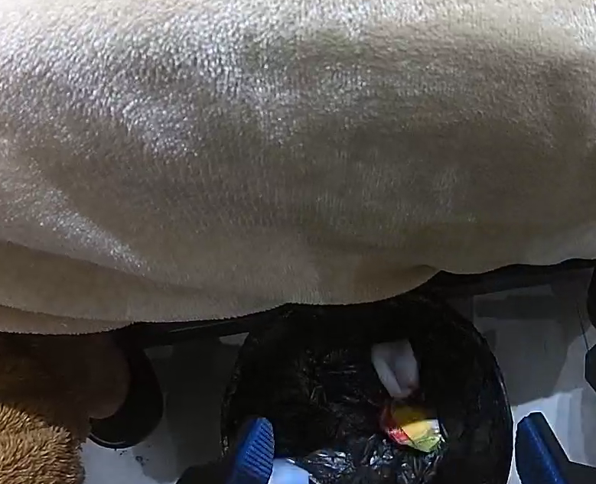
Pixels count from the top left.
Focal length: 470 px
What distance is there between the surface at column 484, row 248 and the surface at column 574, row 82? (in centimeters) A rough figure will do.
Answer: 9cm
Is the surface at column 574, row 82 less than 5cm from the camera? Reply YES or NO.
Answer: NO
What's the z-distance of the surface at column 100, row 104 from the camera? (in centimeters) A rough figure will do.
Answer: 9cm
Need to know if the surface at column 265, row 384 is further from the camera than the surface at column 484, row 248. Reply YES or NO.
Answer: YES
Which one's nearer, the surface at column 559, row 83 or the surface at column 330, row 261?
Answer: The surface at column 559, row 83
Guess how far the surface at column 396, row 204 is from the lens. (in centimeters) A rough figure will do.
Answer: 14cm
Please determine how far apart the surface at column 265, row 384 and the surface at column 100, row 104 are. (in centimeters) A rough figure will do.
Answer: 39cm
